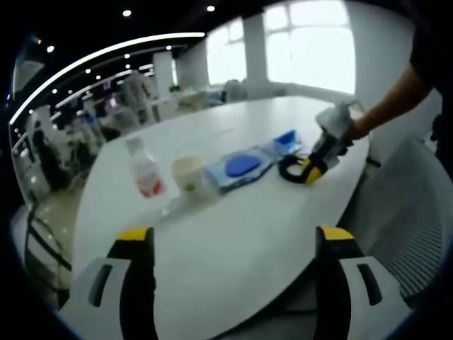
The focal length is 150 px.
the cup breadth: 61 mm
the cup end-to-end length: 90 mm
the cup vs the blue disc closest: the cup
